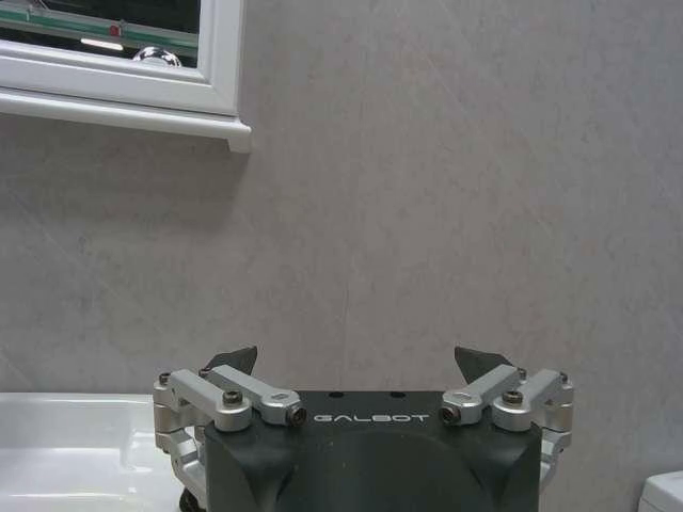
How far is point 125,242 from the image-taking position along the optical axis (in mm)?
583

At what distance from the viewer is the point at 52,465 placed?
52.3 centimetres

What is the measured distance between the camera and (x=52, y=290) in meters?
0.569

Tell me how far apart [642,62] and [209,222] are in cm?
78.1

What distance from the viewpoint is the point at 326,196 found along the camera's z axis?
24.92 inches

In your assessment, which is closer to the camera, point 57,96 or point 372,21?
point 57,96

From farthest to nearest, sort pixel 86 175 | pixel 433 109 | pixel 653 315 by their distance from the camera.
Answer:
pixel 653 315 > pixel 433 109 > pixel 86 175

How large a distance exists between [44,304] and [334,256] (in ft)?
1.359

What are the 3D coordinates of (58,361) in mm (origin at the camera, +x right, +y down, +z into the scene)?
(-391, 144, 578)

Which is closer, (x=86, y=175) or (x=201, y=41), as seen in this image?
(x=201, y=41)

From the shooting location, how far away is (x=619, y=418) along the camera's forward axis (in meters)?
0.755

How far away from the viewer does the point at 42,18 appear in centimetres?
47.9

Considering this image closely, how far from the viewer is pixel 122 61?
1.537 ft

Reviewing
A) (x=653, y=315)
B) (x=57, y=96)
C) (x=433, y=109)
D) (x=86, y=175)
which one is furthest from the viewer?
(x=653, y=315)

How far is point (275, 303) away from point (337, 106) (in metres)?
0.314

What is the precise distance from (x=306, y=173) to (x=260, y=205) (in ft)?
0.276

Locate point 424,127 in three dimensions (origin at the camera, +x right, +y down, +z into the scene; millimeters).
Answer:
(139, -208, 652)

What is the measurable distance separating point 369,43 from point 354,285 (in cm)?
37.2

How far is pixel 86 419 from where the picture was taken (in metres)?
0.562

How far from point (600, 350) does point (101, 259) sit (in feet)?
2.745

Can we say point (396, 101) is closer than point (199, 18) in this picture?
No

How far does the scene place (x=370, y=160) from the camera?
25.24 inches

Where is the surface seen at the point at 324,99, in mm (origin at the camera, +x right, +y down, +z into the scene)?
(-17, -240, 621)
